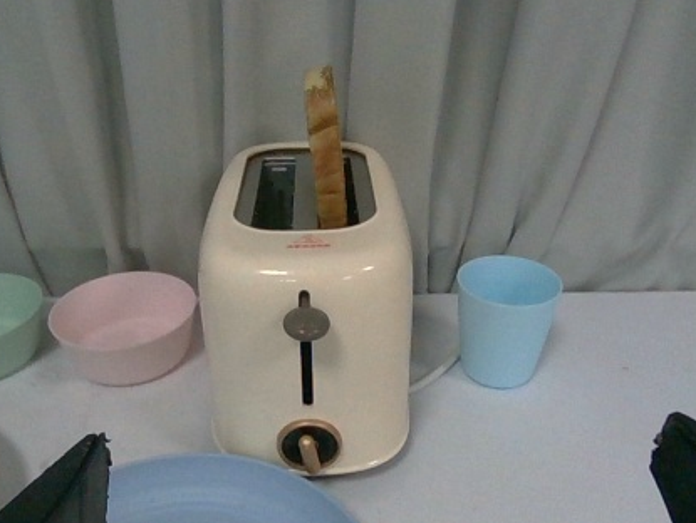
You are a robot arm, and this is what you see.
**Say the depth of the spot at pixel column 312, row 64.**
50.4 centimetres.

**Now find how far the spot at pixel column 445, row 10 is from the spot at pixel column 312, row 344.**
25.1 centimetres.

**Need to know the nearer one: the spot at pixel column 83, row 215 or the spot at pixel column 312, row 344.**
The spot at pixel column 312, row 344.

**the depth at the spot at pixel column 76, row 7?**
46.1 centimetres.

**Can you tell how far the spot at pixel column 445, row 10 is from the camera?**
46.6 centimetres.

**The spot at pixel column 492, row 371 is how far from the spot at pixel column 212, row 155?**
27.6 centimetres.

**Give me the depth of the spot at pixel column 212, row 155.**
53.4 centimetres.

